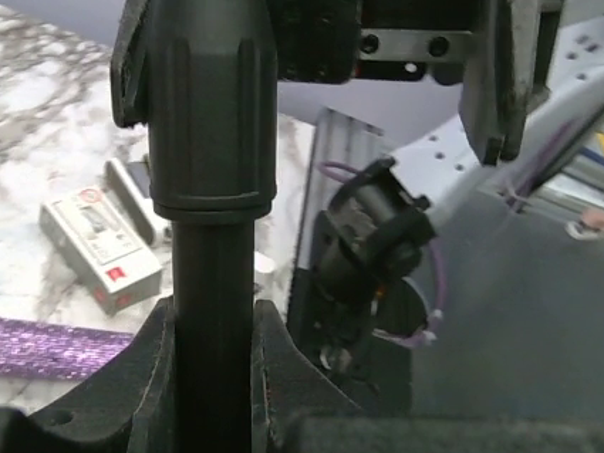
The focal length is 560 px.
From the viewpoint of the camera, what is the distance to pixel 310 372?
0.309ft

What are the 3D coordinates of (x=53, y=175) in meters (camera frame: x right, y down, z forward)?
(-0.246, -0.051, 0.530)

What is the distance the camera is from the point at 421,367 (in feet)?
1.81

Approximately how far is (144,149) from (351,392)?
1.101 feet

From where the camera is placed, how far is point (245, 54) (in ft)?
0.31

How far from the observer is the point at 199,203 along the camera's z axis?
99 millimetres

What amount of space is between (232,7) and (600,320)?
746mm

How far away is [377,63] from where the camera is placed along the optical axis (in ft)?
0.58

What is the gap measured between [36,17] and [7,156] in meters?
0.28

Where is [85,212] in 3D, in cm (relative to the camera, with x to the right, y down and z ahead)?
(-19.0, -1.3, 47.4)

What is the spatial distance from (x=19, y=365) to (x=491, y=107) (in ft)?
1.22

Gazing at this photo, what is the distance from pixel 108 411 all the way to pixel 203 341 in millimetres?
34

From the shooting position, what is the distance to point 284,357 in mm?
101

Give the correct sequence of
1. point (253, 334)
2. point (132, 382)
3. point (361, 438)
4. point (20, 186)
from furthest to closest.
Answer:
point (20, 186)
point (253, 334)
point (132, 382)
point (361, 438)

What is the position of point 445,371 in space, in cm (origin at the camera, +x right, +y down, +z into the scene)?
(14.0, 14.3, 56.0)

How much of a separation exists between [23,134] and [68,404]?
549 mm

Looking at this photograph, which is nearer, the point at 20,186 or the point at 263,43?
the point at 263,43

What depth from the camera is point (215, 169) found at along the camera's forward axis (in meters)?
0.10

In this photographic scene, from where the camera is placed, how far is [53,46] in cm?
66.2

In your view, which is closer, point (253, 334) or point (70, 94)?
point (253, 334)

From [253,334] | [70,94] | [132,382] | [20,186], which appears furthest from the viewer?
[70,94]

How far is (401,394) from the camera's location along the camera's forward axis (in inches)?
20.42

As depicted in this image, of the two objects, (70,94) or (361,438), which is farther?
(70,94)
